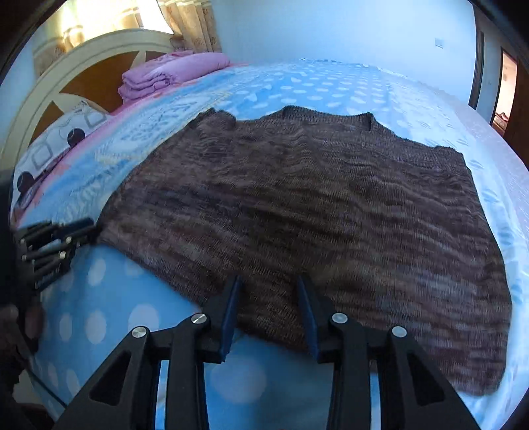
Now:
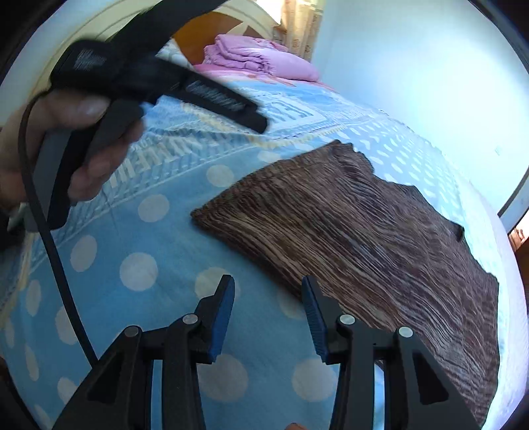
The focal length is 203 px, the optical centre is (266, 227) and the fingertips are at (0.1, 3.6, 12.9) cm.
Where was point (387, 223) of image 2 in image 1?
[227, 159]
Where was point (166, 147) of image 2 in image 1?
[81, 198]
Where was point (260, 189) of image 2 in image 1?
[118, 199]
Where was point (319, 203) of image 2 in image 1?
[152, 181]
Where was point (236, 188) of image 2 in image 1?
[105, 208]
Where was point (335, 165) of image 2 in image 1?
[190, 138]
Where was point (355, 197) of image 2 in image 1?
[200, 154]
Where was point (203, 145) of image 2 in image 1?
[101, 183]
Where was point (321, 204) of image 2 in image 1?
[154, 181]
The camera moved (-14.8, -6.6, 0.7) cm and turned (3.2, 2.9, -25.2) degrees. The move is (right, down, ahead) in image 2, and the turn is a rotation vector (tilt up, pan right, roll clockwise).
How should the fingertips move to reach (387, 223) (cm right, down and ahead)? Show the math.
In image 1: (227, 159)
Lens distortion: too large to triangulate
Depth by eye ≈ 19.2 cm
Right of the camera ≈ 13.1 cm
Down from the camera ≈ -0.4 cm
Offset = (right, down, depth) - fingertips = (13.1, -0.4, 19.2) - (0.1, 3.6, 12.9) = (13.0, -4.0, 6.3) cm
Would closing now pinch that exact spot? no
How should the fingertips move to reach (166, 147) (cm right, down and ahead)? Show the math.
In image 1: (81, 198)
Lens distortion: too large to triangulate
Depth by eye ≈ 20.8 cm
Right of the camera ≈ -12.0 cm
Down from the camera ≈ -9.6 cm
Offset = (right, down, depth) - fingertips = (-12.0, -9.6, 20.8) - (0.1, 3.6, 12.9) = (-12.1, -13.2, 7.9) cm
Would closing now pinch that exact spot? no
